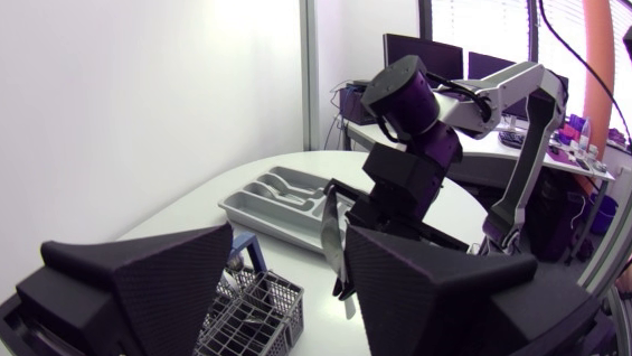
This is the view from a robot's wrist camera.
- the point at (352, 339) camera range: 14.6in
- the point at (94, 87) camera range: 17.0in
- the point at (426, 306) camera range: 1.8in
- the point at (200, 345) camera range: 9.4in
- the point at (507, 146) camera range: 47.6in
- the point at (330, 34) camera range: 64.6in
